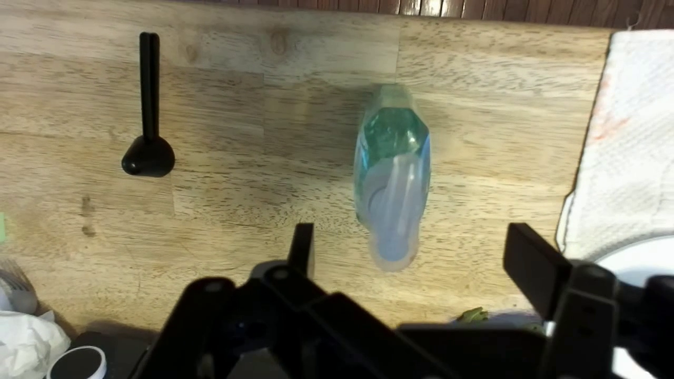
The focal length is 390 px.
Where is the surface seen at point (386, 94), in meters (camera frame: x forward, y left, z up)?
(0.251, -0.030, 0.064)

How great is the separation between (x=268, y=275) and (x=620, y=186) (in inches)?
11.49

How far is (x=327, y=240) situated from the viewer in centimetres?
33.7

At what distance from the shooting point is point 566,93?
10.70 inches

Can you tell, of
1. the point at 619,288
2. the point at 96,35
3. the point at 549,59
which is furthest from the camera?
the point at 96,35

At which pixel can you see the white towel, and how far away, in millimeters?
[632, 132], 276 millimeters

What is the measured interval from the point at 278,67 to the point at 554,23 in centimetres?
19.3

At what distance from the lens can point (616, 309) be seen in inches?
3.66

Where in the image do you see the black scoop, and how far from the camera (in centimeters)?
(150,105), 30.3 centimeters

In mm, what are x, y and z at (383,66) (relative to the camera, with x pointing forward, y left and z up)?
(279, -32, 91)

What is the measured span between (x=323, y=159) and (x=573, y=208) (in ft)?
0.653

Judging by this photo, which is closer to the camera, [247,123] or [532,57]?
[532,57]

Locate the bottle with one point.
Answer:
(393, 157)

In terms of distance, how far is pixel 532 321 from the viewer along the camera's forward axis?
0.346 m

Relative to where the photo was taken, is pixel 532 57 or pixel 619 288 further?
pixel 532 57

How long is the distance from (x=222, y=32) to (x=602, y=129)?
28.3cm

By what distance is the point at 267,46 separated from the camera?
283 mm

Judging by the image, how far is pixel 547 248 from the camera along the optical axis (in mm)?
135

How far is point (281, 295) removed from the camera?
0.107 m

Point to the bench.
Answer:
[237, 157]

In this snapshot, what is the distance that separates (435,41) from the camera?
27.1cm
